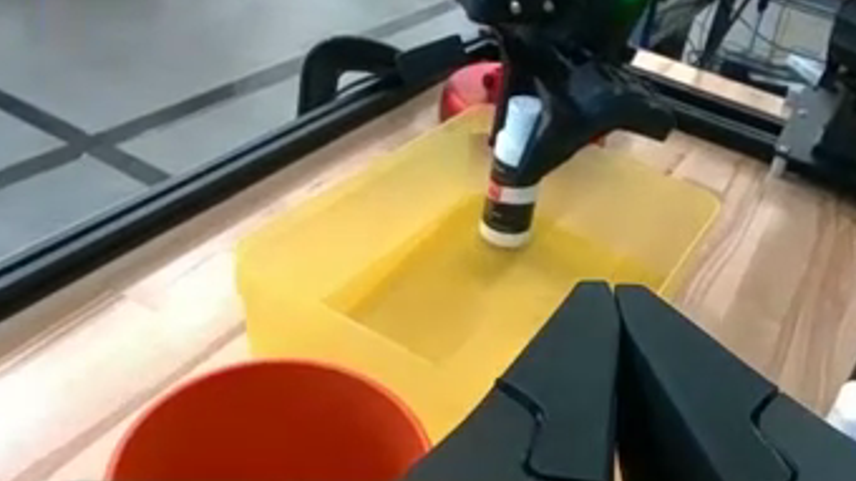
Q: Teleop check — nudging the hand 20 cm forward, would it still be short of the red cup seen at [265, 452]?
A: no
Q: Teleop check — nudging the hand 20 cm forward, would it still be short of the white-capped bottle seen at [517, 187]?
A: yes
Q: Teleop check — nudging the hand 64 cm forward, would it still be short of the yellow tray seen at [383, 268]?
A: no
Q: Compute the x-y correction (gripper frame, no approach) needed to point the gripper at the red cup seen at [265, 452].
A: left 9.8 cm, then down 11.4 cm
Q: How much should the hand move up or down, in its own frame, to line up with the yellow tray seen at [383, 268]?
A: down 15.9 cm
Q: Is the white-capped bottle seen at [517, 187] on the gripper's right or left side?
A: left
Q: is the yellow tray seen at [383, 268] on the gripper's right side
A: no
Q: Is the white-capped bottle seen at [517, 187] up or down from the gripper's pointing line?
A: down
